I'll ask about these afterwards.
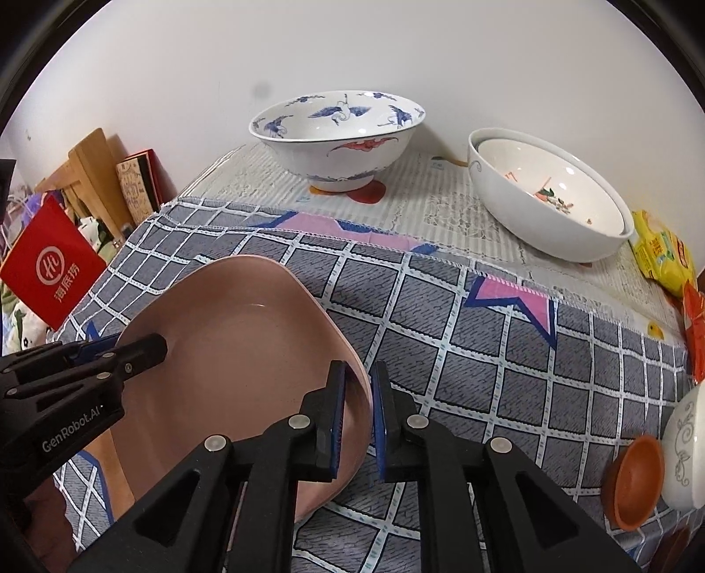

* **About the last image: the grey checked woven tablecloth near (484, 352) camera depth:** 0.16 m
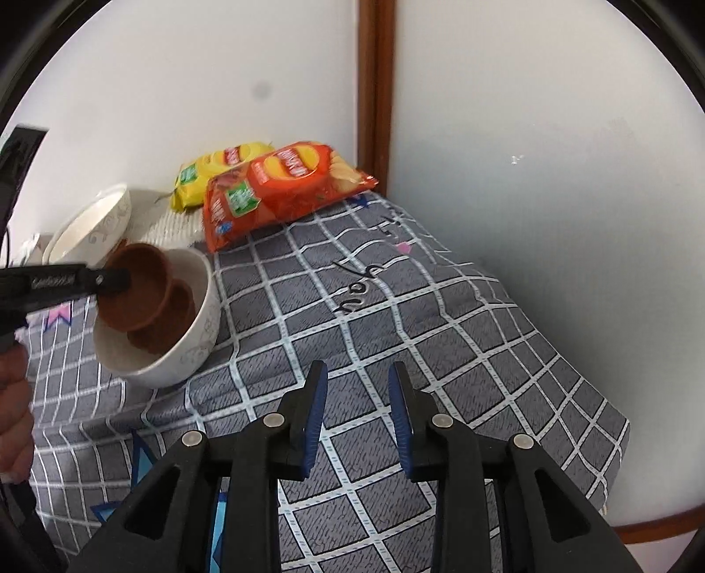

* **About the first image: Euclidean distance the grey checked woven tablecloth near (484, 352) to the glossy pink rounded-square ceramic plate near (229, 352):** 0.16 m
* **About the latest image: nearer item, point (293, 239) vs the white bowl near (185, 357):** the white bowl near (185, 357)
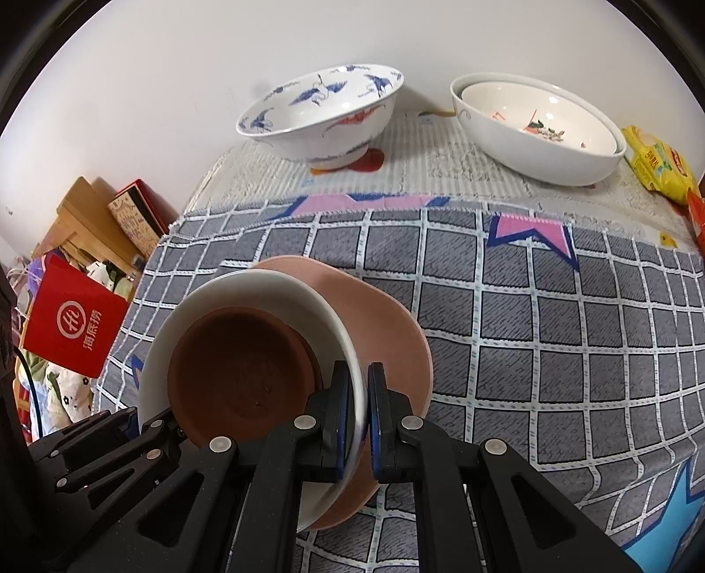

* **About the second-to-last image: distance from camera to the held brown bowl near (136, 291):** 0.16 m
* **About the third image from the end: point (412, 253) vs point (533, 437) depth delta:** 0.06 m
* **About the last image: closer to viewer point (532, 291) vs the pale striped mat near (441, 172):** point (532, 291)
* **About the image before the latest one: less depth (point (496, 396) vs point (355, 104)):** point (496, 396)
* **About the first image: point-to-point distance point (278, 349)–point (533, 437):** 0.17 m
